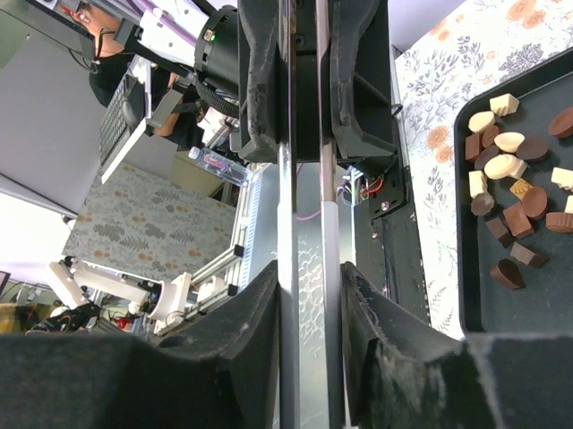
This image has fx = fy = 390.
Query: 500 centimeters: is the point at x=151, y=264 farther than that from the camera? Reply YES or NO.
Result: NO.
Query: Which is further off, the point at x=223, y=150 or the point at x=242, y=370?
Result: The point at x=223, y=150 is further.
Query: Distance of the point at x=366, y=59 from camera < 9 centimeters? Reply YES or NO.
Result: NO.
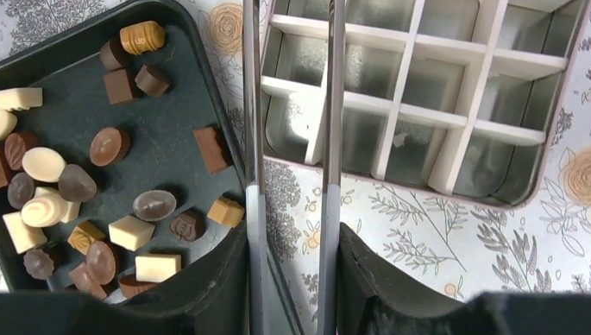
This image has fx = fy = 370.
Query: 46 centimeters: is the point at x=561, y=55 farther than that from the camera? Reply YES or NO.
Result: NO.
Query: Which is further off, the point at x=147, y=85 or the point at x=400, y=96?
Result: The point at x=147, y=85 is further.
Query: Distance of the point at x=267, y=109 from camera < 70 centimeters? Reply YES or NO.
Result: YES.
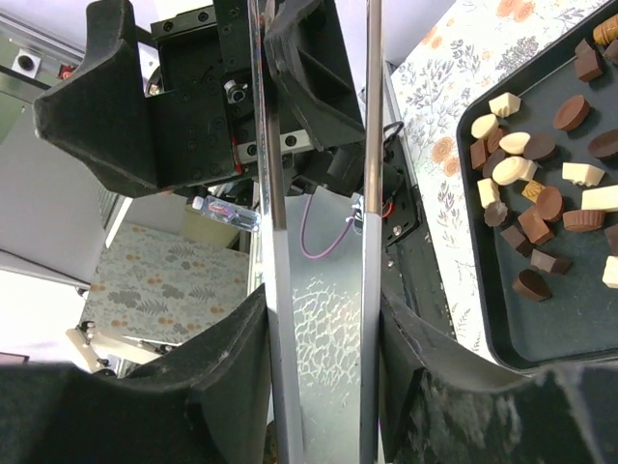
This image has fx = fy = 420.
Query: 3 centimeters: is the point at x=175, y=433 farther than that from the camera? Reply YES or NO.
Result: YES.
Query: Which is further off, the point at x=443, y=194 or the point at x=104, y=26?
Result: The point at x=443, y=194 is further.
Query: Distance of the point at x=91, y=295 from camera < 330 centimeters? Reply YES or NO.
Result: YES.
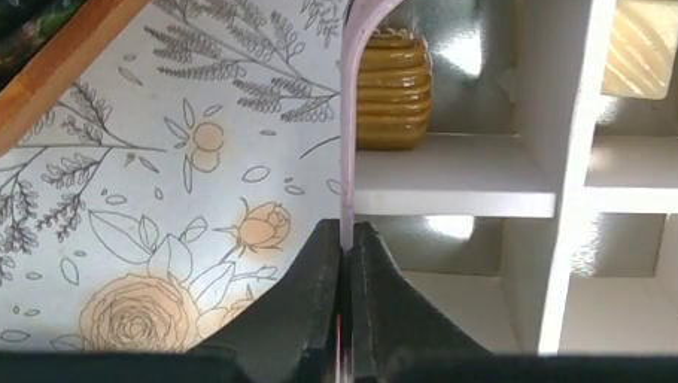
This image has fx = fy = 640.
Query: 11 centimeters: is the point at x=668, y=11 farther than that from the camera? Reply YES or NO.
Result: YES.
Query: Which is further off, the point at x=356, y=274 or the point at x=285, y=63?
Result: The point at x=285, y=63 is further.
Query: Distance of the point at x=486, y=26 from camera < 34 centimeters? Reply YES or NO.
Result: YES.
